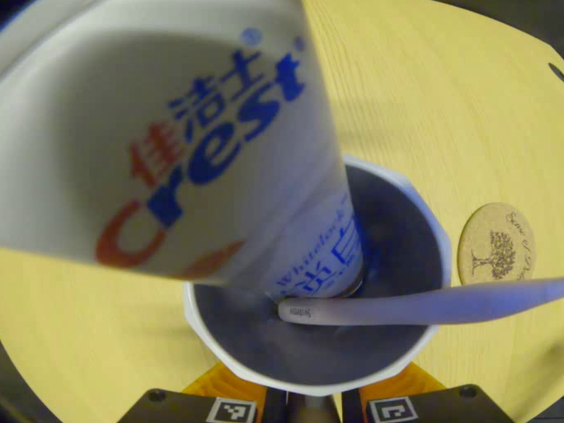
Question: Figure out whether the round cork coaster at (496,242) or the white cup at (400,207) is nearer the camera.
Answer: Pretty sure it's the white cup.

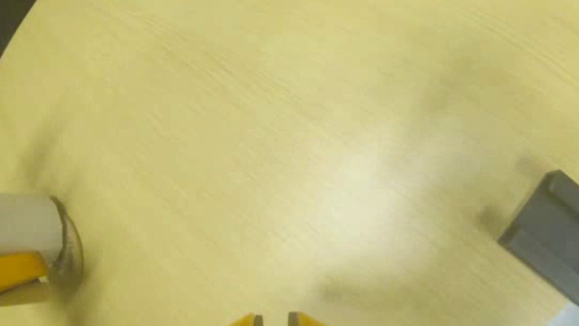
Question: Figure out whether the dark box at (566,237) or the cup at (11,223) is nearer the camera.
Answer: Pretty sure it's the dark box.

